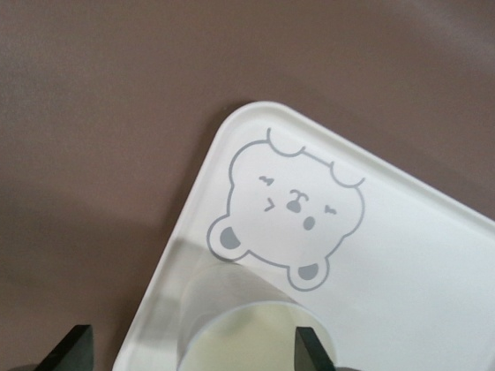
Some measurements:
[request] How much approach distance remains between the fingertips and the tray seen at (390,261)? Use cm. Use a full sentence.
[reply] The along-axis distance from the fingertips to the tray seen at (390,261) works out to 9.0 cm.
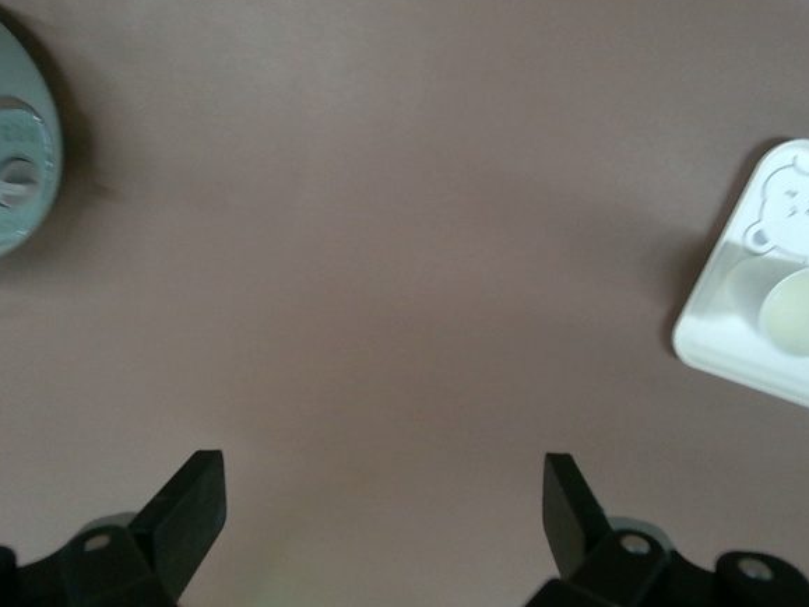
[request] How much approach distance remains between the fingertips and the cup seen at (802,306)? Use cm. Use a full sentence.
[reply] The along-axis distance from the fingertips to the cup seen at (802,306) works out to 25.9 cm.
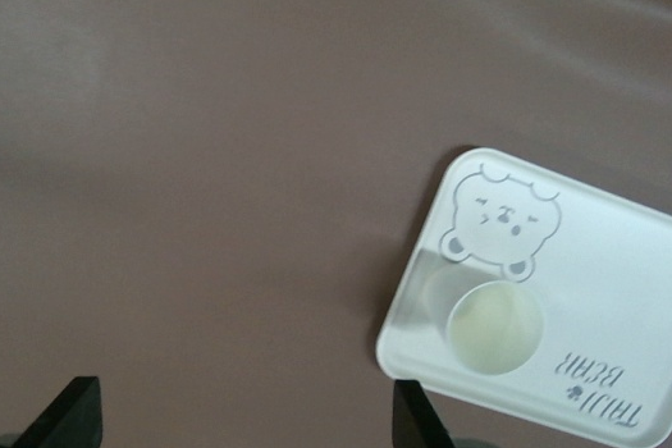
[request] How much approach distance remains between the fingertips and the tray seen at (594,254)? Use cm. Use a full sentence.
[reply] The along-axis distance from the fingertips to the tray seen at (594,254) works out to 28.6 cm.
